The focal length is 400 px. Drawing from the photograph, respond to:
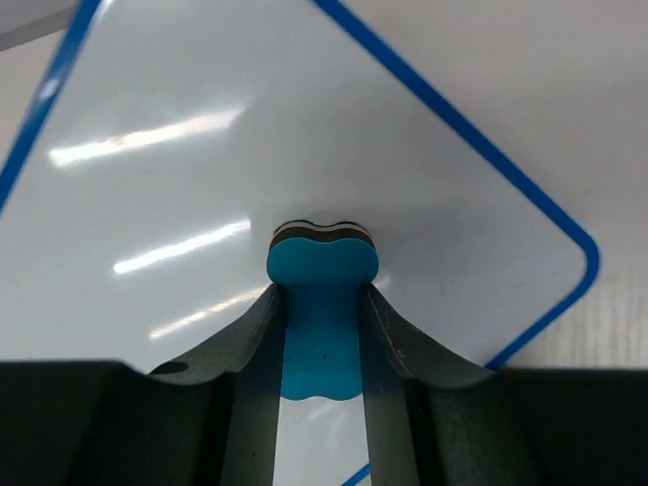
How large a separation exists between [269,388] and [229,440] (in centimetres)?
2.7

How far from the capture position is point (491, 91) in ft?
0.65

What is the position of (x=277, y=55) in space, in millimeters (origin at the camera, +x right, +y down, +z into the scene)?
(-16, -65, 132)

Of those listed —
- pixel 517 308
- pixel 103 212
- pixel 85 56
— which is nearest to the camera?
pixel 85 56

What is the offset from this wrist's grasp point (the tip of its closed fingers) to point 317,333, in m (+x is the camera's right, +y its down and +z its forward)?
(-0.002, 0.015, 0.001)

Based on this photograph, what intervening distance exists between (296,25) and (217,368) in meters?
0.11

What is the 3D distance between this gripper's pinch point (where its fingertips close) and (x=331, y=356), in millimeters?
26

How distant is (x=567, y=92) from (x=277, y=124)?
144 millimetres

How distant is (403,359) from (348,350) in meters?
0.08

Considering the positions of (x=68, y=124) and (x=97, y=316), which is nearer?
(x=68, y=124)

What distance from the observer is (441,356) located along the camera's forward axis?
0.266 ft

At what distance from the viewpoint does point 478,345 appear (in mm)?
186

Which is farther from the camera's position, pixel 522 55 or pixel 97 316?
pixel 522 55

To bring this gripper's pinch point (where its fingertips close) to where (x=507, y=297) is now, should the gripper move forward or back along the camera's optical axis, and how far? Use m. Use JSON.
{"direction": "forward", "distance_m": 0.026}

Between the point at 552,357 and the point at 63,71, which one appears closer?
the point at 63,71

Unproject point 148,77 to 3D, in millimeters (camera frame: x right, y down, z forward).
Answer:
(-60, -58, 132)

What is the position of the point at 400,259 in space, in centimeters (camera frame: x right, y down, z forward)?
(3.1, 0.5, 16.5)

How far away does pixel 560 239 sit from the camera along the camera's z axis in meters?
0.17

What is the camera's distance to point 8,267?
158mm

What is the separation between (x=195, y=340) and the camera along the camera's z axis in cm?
17.7

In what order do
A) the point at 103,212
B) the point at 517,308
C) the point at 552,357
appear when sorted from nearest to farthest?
the point at 103,212
the point at 517,308
the point at 552,357

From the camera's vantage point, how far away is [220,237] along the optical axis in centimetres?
15.7

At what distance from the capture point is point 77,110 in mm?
135

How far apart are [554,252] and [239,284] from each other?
135 millimetres

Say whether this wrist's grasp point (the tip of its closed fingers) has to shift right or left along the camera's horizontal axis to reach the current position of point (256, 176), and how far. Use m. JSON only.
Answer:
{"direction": "left", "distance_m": 0.024}

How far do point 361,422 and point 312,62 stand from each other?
0.17 m

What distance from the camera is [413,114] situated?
142 mm
